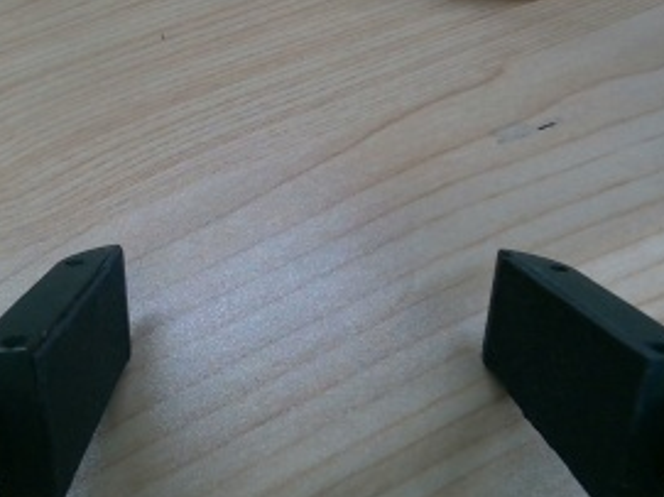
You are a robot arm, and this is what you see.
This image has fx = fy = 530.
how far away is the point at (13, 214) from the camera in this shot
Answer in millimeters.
I'd say 111 millimeters.

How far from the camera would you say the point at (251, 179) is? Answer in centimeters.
I'd say 12.4 centimeters.

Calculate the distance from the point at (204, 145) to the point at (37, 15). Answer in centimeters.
roughly 6.9 centimeters

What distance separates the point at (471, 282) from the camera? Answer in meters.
I'd estimate 0.118 meters.

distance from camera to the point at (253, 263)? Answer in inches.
I'd say 4.5 inches.

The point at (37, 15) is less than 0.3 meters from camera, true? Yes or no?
Yes.

